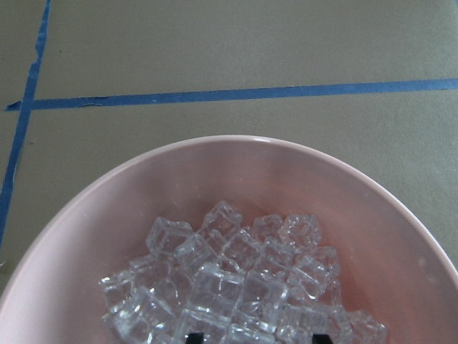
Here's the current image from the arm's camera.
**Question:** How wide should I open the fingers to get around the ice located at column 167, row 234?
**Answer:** 2.2 cm.

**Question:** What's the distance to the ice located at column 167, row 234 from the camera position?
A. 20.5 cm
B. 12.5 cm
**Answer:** A

